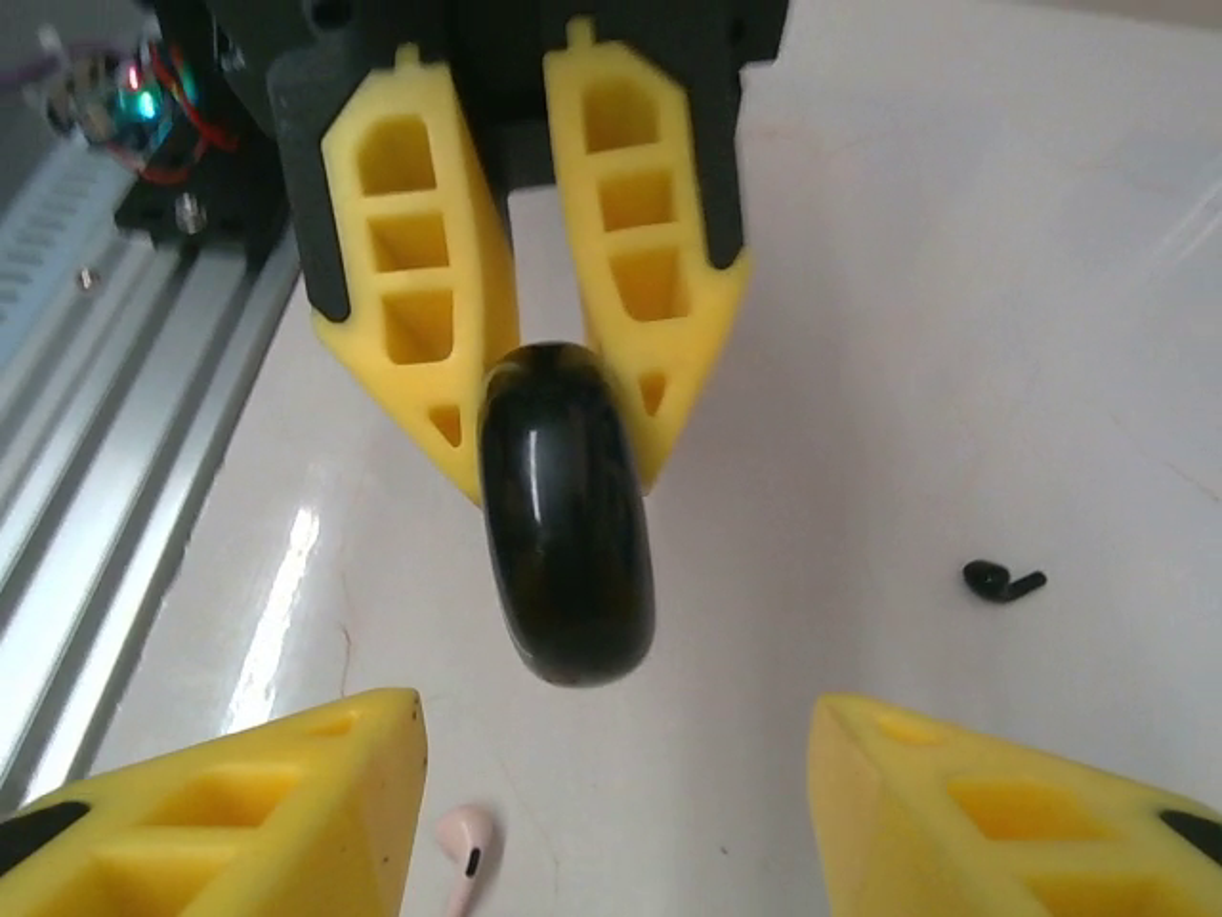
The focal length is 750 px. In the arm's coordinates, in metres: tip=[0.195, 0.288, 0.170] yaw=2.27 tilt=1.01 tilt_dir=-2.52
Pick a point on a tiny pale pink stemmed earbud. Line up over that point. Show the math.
Tiny pale pink stemmed earbud: pixel (464, 830)
Spot straight below the gripper: (549, 830)
Gap right in the image ≈ -0.025 m
Gap up in the image ≈ -0.001 m
Image right, in the arm's axes = (cos(yaw), sin(yaw)) = (cos(2.27), sin(2.27)) = (-0.644, 0.765)
Image up, in the arm's axes = (-sin(yaw), cos(yaw)) = (-0.765, -0.644)
Move = gap right × image right + gap up × image up = -0.025 × (-0.644, 0.765) + (-0.001) × (-0.765, -0.644) = (0.017, -0.018) m
New position = tip + move = (0.195, 0.288) + (0.017, -0.018) = (0.212, 0.270) m
Distance to move = √(0.017² + (-0.018)²) = 0.025 m
Already lined up (within 0.02 m)? 0.025 ≥ 0.02, so no
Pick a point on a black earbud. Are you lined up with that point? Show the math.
Black earbud: pixel (986, 577)
Spot straight below the gripper: (549, 830)
Gap right in the image ≈ 0.160 m
Gap up in the image ≈ 0.088 m
Image right, in the arm's axes = (cos(yaw), sin(yaw)) = (cos(2.27), sin(2.27)) = (-0.644, 0.765)
Image up, in the arm's axes = (-sin(yaw), cos(yaw)) = (-0.765, -0.644)
Move = gap right × image right + gap up × image up = 0.160 × (-0.644, 0.765) + 0.088 × (-0.765, -0.644) = (-0.170, 0.066) m
New position = tip + move = (0.195, 0.288) + (-0.170, 0.066) = (0.025, 0.354) m
Distance to move = √((-0.170)² + 0.066²) = 0.182 m
Lined up (within 0.02 m)? 0.182 ≥ 0.02, so no
